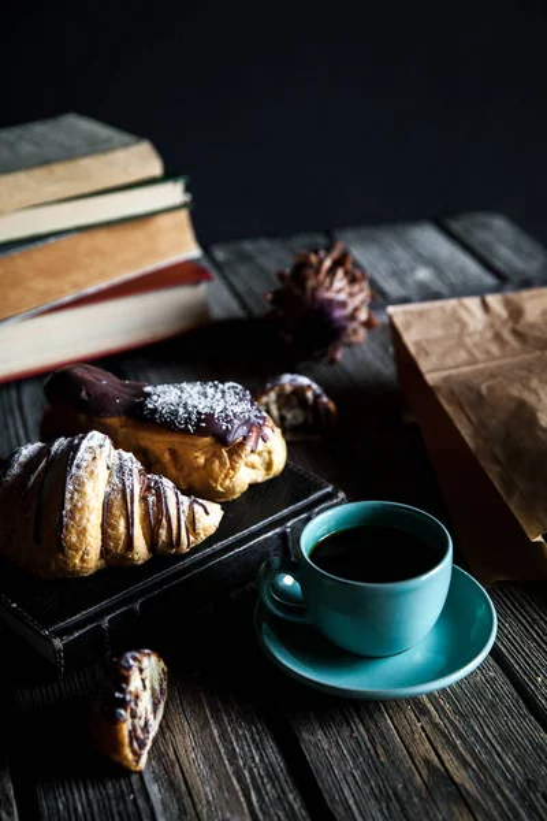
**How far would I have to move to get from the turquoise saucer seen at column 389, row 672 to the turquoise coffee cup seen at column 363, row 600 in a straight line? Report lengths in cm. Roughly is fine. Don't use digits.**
Four centimetres

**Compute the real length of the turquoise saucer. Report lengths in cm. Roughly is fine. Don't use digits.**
Eleven centimetres

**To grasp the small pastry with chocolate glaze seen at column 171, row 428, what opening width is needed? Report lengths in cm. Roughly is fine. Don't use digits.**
Five centimetres

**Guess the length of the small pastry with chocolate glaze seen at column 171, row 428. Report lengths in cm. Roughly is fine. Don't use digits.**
Thirteen centimetres

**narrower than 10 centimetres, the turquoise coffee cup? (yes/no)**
Yes

